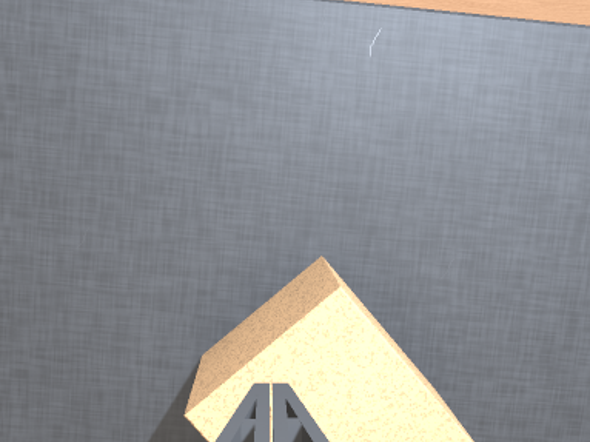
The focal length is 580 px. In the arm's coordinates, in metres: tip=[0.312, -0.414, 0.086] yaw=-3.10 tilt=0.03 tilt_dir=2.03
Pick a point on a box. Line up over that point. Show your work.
Box: at (339, 395)
Going straight down, the gripper lands at: (266, 280)
Gap right in the image ≈ 0.028 m
Gap up in the image ≈ -0.031 m
Image right, in the arm's axes = (cos(yaw), sin(yaw)) = (cos(-3.10), sin(-3.10)) = (-0.999, -0.042)
Image up, in the arm's axes = (-sin(yaw), cos(yaw)) = (0.042, -0.999)
Move = gap right × image right + gap up × image up = 0.028 × (-0.999, -0.042) + (-0.031) × (0.042, -0.999) = (-0.029, 0.030) m
Target = tip + move = (0.312, -0.414) + (-0.029, 0.030) = (0.283, -0.384) m
Distance to move = √((-0.029)² + 0.030²) = 0.042 m
Already lined up (within 0.02 m)? 0.042 ≥ 0.02, so no
